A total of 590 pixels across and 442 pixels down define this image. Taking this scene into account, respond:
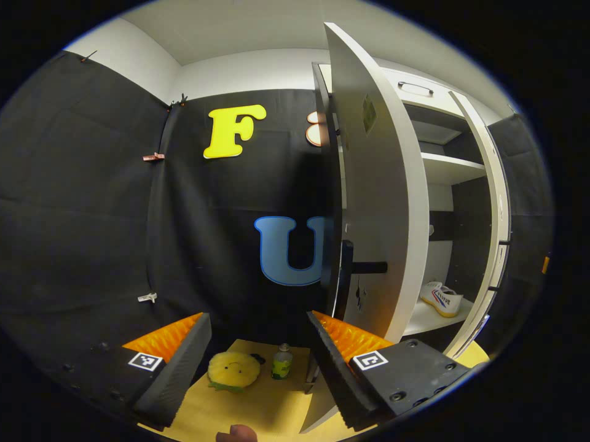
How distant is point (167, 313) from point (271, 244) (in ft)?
2.076

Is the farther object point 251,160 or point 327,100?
point 251,160

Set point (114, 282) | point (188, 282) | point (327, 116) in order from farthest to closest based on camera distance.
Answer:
point (188, 282) > point (114, 282) > point (327, 116)

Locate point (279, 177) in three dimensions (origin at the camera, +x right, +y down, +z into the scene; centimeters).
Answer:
(-6.0, -20.1, 78.3)

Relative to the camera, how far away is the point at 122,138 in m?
0.483

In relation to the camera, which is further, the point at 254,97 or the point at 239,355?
the point at 254,97

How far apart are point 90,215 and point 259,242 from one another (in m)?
0.667

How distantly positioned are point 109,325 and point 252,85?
1412 mm

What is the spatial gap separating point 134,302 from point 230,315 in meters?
0.440

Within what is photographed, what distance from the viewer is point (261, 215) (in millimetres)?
783

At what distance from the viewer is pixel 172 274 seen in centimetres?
72.0

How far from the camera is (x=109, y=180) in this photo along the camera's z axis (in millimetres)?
453

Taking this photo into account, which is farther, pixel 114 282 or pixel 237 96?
pixel 237 96

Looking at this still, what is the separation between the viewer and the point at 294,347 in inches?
27.08

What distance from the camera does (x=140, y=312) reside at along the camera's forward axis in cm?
55.1

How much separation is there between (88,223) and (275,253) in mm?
725

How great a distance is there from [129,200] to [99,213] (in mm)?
165

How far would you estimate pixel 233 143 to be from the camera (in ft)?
2.541

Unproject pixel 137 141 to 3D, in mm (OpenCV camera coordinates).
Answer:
(-645, -400, 572)

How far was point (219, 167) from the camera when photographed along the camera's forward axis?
0.775 metres

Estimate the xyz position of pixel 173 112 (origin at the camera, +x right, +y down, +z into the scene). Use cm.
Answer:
(-62.2, -69.0, 75.8)

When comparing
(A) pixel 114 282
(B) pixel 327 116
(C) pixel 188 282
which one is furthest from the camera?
(C) pixel 188 282

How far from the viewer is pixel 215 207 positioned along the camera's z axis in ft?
2.536
